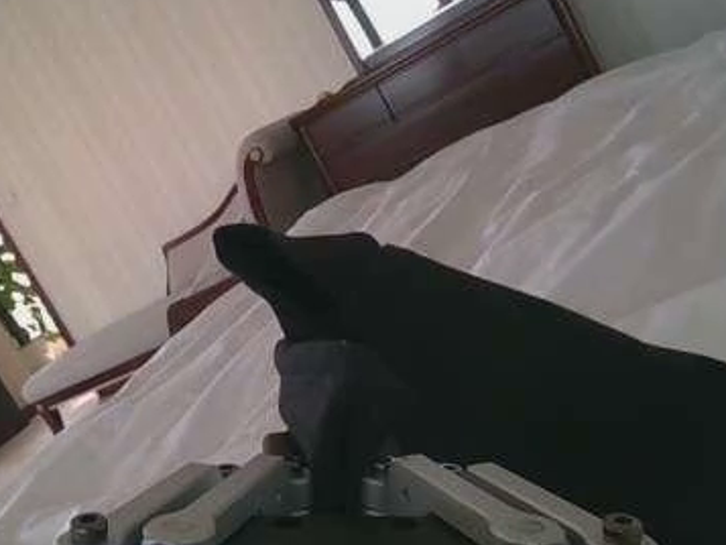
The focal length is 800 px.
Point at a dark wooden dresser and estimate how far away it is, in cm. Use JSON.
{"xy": [515, 53], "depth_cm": 286.9}
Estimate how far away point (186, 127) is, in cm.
388.5
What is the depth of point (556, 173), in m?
0.929
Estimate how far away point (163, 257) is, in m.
4.163
